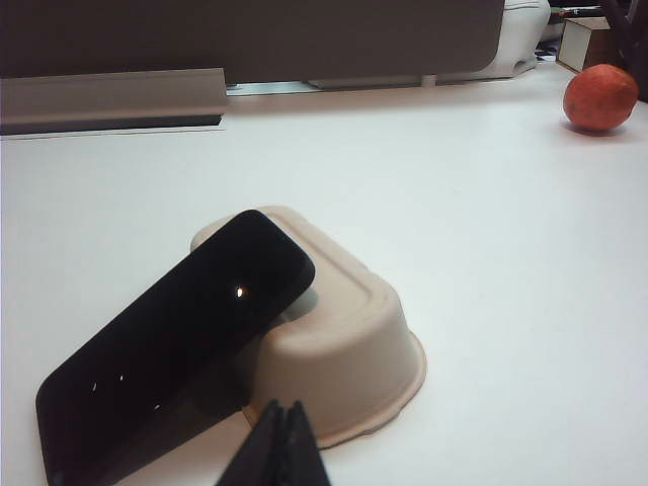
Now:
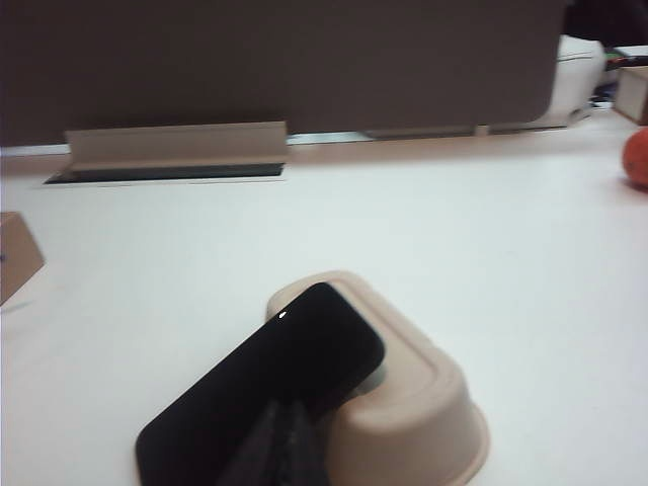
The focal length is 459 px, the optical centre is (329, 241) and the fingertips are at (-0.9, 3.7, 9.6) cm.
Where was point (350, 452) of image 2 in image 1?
[275, 380]
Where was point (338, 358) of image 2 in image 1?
[264, 283]
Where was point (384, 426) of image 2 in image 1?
[311, 350]
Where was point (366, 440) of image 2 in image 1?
[292, 367]
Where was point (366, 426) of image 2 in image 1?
[292, 352]
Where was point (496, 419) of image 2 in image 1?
[433, 346]
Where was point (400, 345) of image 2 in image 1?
[334, 273]
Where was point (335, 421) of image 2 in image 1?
[260, 349]
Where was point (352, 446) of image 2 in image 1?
[278, 373]
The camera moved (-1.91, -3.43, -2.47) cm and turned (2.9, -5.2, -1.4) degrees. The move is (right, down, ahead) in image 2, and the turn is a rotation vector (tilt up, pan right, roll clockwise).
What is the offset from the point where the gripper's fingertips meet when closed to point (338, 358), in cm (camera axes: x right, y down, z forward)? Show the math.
Same point in image 1: (264, 283)
Lens distortion: small
Corrected for the turn = (264, 283) rotated by (-2.9, 5.2, 1.4) degrees = (305, 305)
Parallax in y = 305 − 358 = -53 px
Pixels from centre = 305 − 241 = 64 px
Depth = (focal length × move down − pixels from centre × move ahead) / parallax = (459 × (-3.43) − 64 × (-2.47)) / (-53) = (-1574.37 − (-158.08)) / (-53) = -1416.29 / (-53) = 26.7 cm
Right of the camera = (x − centre x) × depth / focal length = (338 − 329) × 26.7 / 459 = 0.5 cm
Down from the camera = (y − centre y) × depth / focal length = (358 − 241) × 26.7 / 459 = 6.8 cm
From the fingertips = (right, down, depth) − fingertips = (0.5, 6.8, 26.7) − (-0.9, 3.7, 9.6) = (1.4, 3.1, 17.1) cm
Between the fingers? no
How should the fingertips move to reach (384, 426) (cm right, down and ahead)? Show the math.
Same point in image 1: (311, 350)
Lens distortion: small
Corrected for the turn = (311, 350) rotated by (-2.9, 5.2, 1.4) degrees = (350, 375)
Parallax in y = 375 − 426 = -51 px
Pixels from centre = 375 − 241 = 134 px
Depth = (focal length × move down − pixels from centre × move ahead) / parallax = (459 × (-3.43) − 134 × (-2.47)) / (-51) = (-1574.37 − (-330.98)) / (-51) = -1243.39 / (-51) = 24.4 cm
Right of the camera = (x − centre x) × depth / focal length = (384 − 329) × 24.4 / 459 = 2.9 cm
Down from the camera = (y − centre y) × depth / focal length = (426 − 241) × 24.4 / 459 = 9.8 cm
From the fingertips = (right, down, depth) − fingertips = (2.9, 9.8, 24.4) − (-0.9, 3.7, 9.6) = (3.8, 6.1, 14.8) cm
Between the fingers? no
